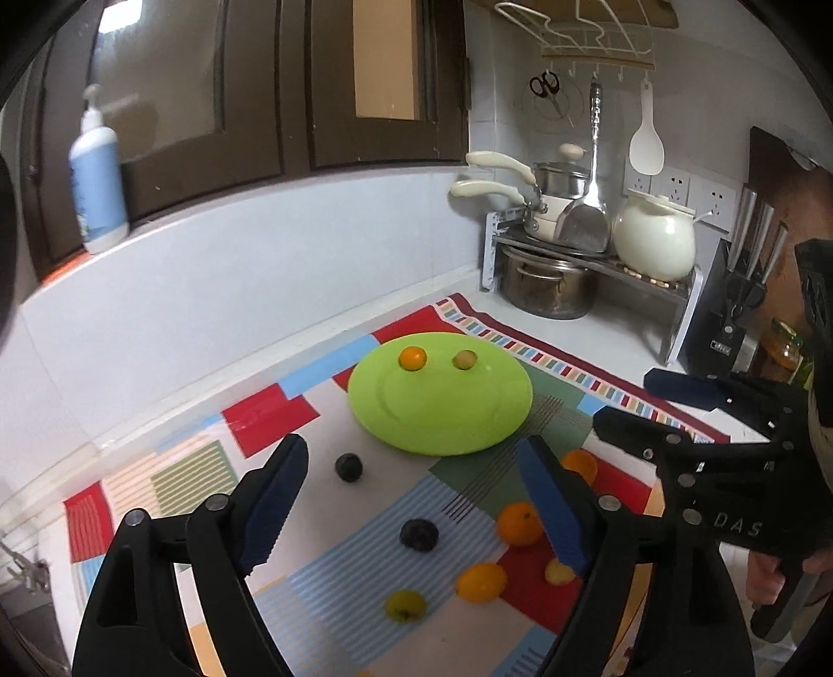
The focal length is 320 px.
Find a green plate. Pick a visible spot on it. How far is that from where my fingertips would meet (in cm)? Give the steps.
Where the fingertips would meet: pixel (412, 436), depth ≈ 13.1 cm
Green plate: pixel (438, 410), depth ≈ 36.3 cm
Forward = object depth - fingertip depth = 36.3 - 13.1 = 23.2 cm
Right of the fingertips ≈ 2.9 cm
Down from the fingertips ≈ 3.1 cm
Total distance = √(forward² + right² + down²) = √(23.2² + 2.9² + 3.1²) = 23.6 cm
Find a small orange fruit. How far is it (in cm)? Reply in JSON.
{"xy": [519, 523], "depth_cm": 21.5}
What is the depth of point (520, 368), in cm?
39.5
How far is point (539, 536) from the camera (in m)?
0.214
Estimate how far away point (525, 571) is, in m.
0.206
